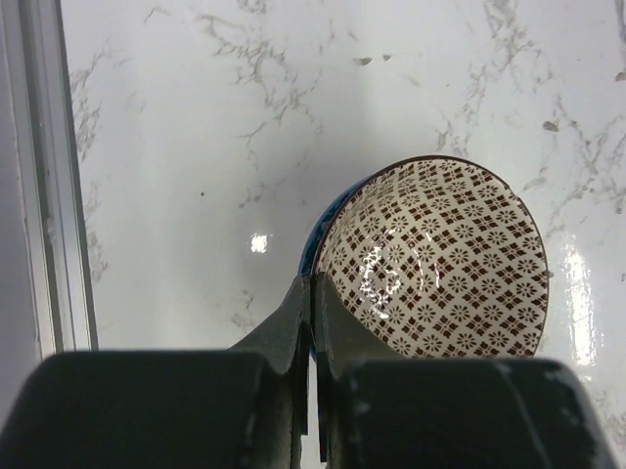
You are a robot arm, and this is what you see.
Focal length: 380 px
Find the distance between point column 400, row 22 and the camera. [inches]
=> Around 9.2 in
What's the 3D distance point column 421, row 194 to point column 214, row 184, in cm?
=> Around 11.8 cm
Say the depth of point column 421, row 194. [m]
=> Around 0.193 m
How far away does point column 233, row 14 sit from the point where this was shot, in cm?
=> Around 22.4 cm
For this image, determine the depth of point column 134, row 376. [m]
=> Around 0.033 m
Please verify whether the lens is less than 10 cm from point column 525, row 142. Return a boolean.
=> False
